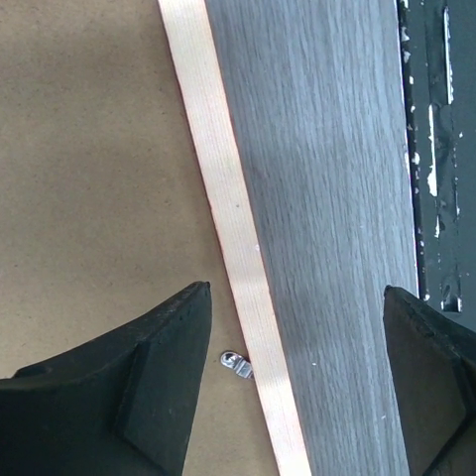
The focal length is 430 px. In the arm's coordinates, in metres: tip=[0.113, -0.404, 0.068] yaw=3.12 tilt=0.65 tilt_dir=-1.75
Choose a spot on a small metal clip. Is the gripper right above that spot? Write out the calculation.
Small metal clip: pixel (231, 359)
Spot straight below the gripper: (284, 254)
Gap right in the image: about -0.026 m
Gap up in the image: about -0.052 m
Image right, in the arm's axes = (cos(yaw), sin(yaw)) = (cos(3.12), sin(3.12)) = (-1.000, 0.022)
Image up, in the arm's axes = (-sin(yaw), cos(yaw)) = (-0.022, -1.000)
Move = gap right * image right + gap up * image up = -0.026 * (-1.000, 0.022) + (-0.052) * (-0.022, -1.000) = (0.027, 0.051) m
Goal = tip + move = (0.113, -0.404) + (0.027, 0.051) = (0.140, -0.353) m
Distance to move = sqrt(0.027^2 + 0.051^2) = 0.058 m
Lined up (within 0.02 m)? 0.058 >= 0.02, so no
